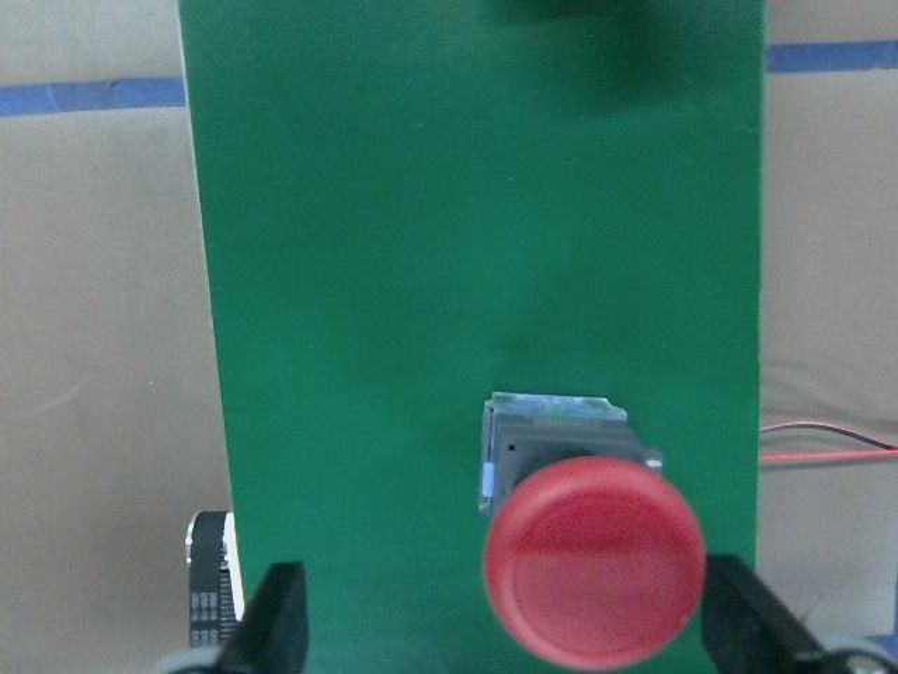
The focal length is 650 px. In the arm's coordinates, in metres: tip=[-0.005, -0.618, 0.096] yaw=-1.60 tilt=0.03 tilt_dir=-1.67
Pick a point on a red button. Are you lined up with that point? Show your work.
Red button: at (594, 555)
Where the gripper would land: (499, 572)
Gap right in the picture ≈ 0.015 m
Gap up in the picture ≈ 0.017 m
Picture right, in the arm's axes = (cos(yaw), sin(yaw)) = (cos(-1.60), sin(-1.60)) = (-0.029, -1.000)
Picture up, in the arm's axes = (-sin(yaw), cos(yaw)) = (1.000, -0.029)
Move = gap right × picture right + gap up × picture up = 0.015 × (-0.029, -1.000) + 0.017 × (1.000, -0.029) = (0.017, -0.015) m
Goal = tip + move = (-0.005, -0.618) + (0.017, -0.015) = (0.012, -0.633) m
Length of the move = √(0.017² + (-0.015)²) = 0.023 m
Lined up (within 0.02 m)? 0.023 ≥ 0.02, so no
